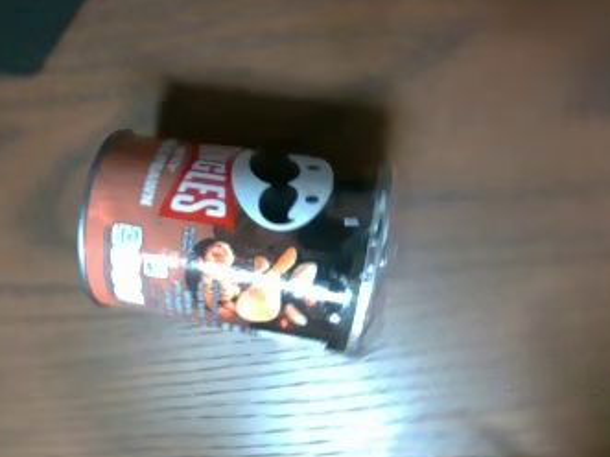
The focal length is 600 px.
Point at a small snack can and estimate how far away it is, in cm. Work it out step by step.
Position in the image: (233, 234)
Endpoints: (84, 206), (385, 264)
Size in the image = √((385 - 84)² + (264 - 206)²) = 307 px
Physical size ≈ 10.1 cm
Distance = focal length × physical size / size in the image = 600 × 10.1 / 307 = 19.7 cm
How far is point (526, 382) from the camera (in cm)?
25.9
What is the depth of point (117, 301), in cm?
21.7
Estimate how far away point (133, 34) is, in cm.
24.4
